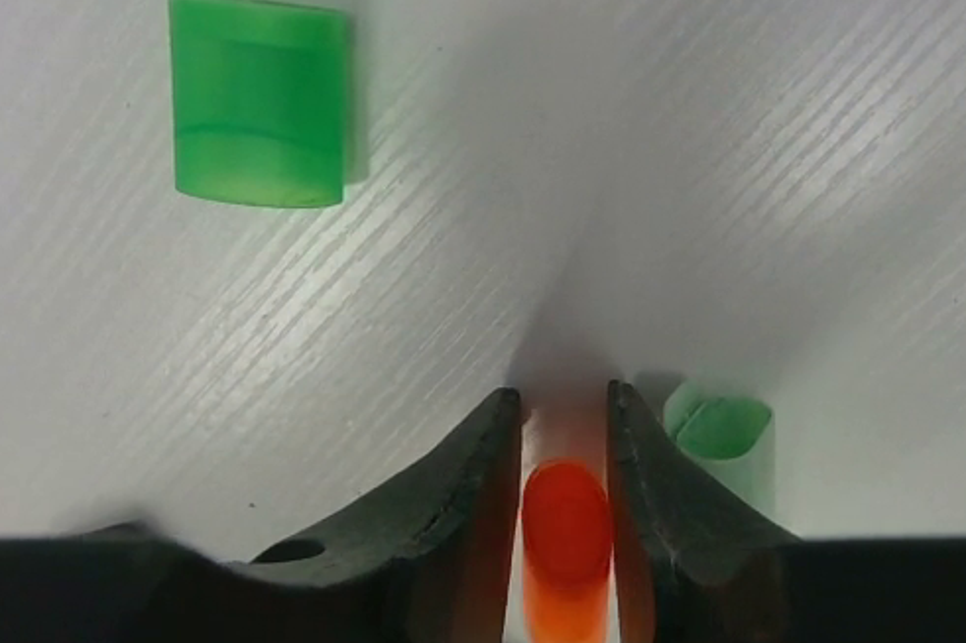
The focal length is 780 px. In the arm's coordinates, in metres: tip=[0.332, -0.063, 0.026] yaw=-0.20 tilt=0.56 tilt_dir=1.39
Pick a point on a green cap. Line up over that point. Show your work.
Green cap: pixel (260, 67)
Spot straight below the gripper: (562, 404)
Gap right in the image ≈ -0.042 m
Gap up in the image ≈ 0.063 m
Image right, in the arm's axes = (cos(yaw), sin(yaw)) = (cos(-0.20), sin(-0.20)) = (0.980, -0.199)
Image up, in the arm's axes = (-sin(yaw), cos(yaw)) = (0.199, 0.980)
Move = gap right × image right + gap up × image up = -0.042 × (0.980, -0.199) + 0.063 × (0.199, 0.980) = (-0.029, 0.070) m
Goal = tip + move = (0.332, -0.063) + (-0.029, 0.070) = (0.303, 0.007) m
Distance to move = √((-0.029)² + 0.070²) = 0.076 m
Lined up before the move (within 0.02 m)? 0.076 ≥ 0.02, so no
